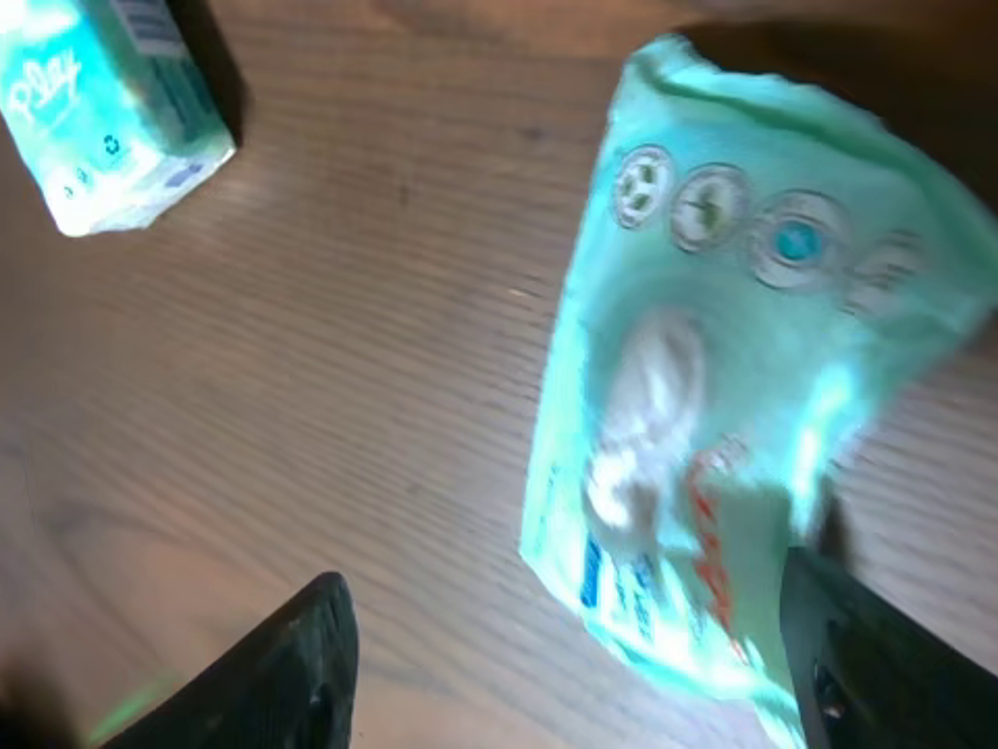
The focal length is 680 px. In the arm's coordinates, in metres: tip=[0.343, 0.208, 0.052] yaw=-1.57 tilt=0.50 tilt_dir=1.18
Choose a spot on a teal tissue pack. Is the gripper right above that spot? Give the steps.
Teal tissue pack: pixel (94, 82)
Spot straight below the gripper: (618, 538)
Gap right in the picture: about -0.140 m
Gap up in the picture: about 0.085 m
Picture right, in the arm's axes = (cos(yaw), sin(yaw)) = (cos(-1.57), sin(-1.57)) = (0.001, -1.000)
Picture up, in the arm's axes = (-sin(yaw), cos(yaw)) = (1.000, 0.001)
Move = gap right * picture right + gap up * picture up = -0.140 * (0.001, -1.000) + 0.085 * (1.000, 0.001) = (0.085, 0.140) m
Goal = tip + move = (0.343, 0.208) + (0.085, 0.140) = (0.428, 0.348) m
Length of the move = sqrt(0.085^2 + 0.140^2) = 0.164 m
Lined up (within 0.02 m)? 0.164 >= 0.02, so no
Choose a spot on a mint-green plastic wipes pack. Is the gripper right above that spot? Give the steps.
Mint-green plastic wipes pack: pixel (797, 263)
Spot straight below the gripper: (618, 538)
Gap right in the picture: about 0.026 m
Gap up in the picture: about 0.049 m
Picture right, in the arm's axes = (cos(yaw), sin(yaw)) = (cos(-1.57), sin(-1.57)) = (0.001, -1.000)
Picture up, in the arm's axes = (-sin(yaw), cos(yaw)) = (1.000, 0.001)
Move = gap right * picture right + gap up * picture up = 0.026 * (0.001, -1.000) + 0.049 * (1.000, 0.001) = (0.049, -0.026) m
Goal = tip + move = (0.343, 0.208) + (0.049, -0.026) = (0.392, 0.182) m
Length of the move = sqrt(0.049^2 + (-0.026)^2) = 0.055 m
Lined up (within 0.02 m)? 0.055 >= 0.02, so no
